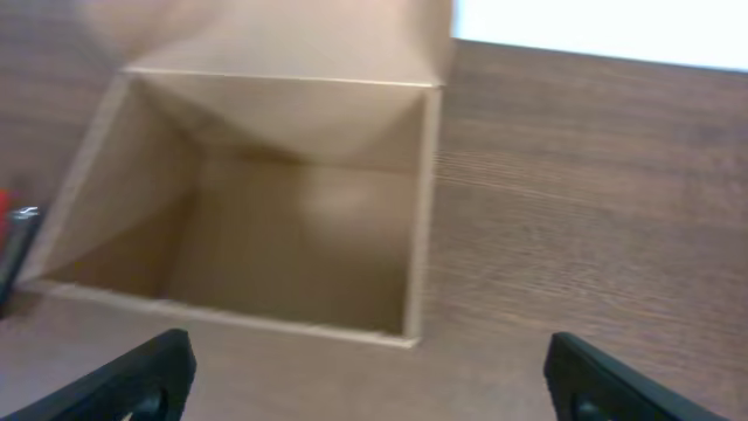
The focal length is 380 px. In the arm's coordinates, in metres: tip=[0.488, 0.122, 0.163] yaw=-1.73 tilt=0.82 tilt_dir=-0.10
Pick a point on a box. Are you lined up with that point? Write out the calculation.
Box: pixel (292, 246)
Going straight down, the gripper lands at: (387, 359)
Error right in the image ≈ -0.070 m
Error up in the image ≈ 0.079 m
Image right, in the arm's axes = (cos(yaw), sin(yaw)) = (cos(-1.73), sin(-1.73)) = (-0.159, -0.987)
Image up, in the arm's axes = (-sin(yaw), cos(yaw)) = (0.987, -0.159)
Move = error right · image right + error up · image up = -0.070 · (-0.159, -0.987) + 0.079 · (0.987, -0.159) = (0.089, 0.057) m
New position = tip + move = (0.488, 0.122) + (0.089, 0.057) = (0.577, 0.179) m
Distance to move = √(0.089² + 0.057²) = 0.106 m
Lined up (within 0.02 m)? 0.106 ≥ 0.02, so no
